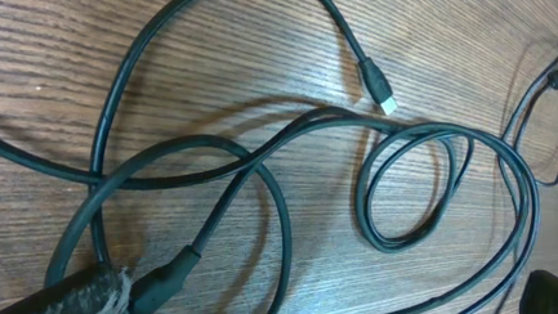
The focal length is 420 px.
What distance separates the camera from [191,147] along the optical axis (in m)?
0.151

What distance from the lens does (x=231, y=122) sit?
16.1 cm

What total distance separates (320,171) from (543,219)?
0.308m

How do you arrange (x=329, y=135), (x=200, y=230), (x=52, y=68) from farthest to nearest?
(x=329, y=135) > (x=200, y=230) > (x=52, y=68)

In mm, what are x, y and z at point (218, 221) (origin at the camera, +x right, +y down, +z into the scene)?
(-23, 25, 168)

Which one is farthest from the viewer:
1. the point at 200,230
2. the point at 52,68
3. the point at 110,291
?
the point at 200,230

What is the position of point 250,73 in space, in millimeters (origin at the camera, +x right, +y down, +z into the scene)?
(-10, -32, 160)

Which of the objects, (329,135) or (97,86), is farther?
(329,135)

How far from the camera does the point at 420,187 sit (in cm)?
24.5

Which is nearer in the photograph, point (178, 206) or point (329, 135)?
point (178, 206)

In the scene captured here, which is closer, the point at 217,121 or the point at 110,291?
the point at 110,291

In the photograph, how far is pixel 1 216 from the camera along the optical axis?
129mm

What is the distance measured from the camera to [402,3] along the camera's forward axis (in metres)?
0.195

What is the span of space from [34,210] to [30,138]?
0.87 inches

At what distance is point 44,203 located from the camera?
0.440ft

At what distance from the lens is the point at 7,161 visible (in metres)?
0.126

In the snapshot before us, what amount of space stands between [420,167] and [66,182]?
0.181 m

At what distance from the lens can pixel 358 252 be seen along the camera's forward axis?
22.8cm

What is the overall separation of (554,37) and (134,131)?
314 mm

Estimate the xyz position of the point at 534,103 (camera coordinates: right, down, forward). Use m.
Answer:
(0.201, -0.042, 0.306)

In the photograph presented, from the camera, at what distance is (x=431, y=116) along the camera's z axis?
232 millimetres

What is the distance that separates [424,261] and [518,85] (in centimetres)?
14.4

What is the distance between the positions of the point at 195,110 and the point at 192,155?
1.7 cm
